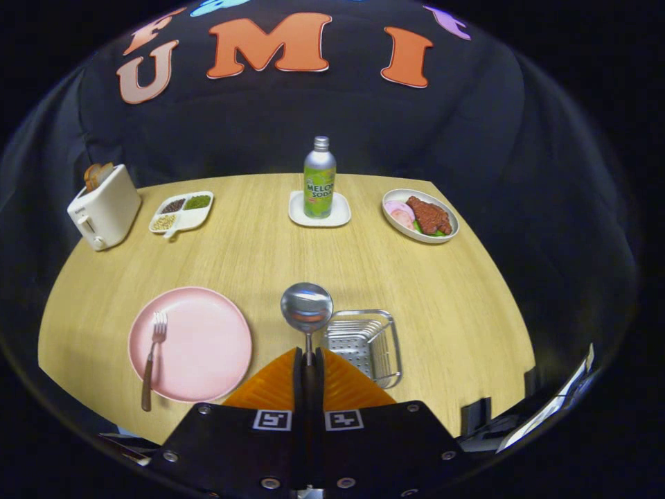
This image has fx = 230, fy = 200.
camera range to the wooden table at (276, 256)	397 mm
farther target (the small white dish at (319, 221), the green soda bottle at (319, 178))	the small white dish
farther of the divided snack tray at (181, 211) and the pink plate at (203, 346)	the divided snack tray
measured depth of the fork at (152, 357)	205 mm
